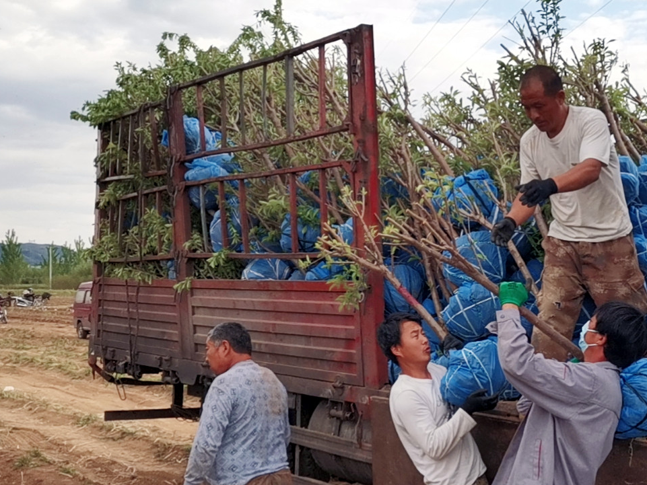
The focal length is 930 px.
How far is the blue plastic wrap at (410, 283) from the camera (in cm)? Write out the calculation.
Opposite edges: (402, 263), (402, 312)
Actual size ≈ 25.4 cm
Size in pixels = 312 - 263 = 49 px
Depth = focal length × actual size / size in pixels = 930 × 25.4 / 49 = 482.1 cm
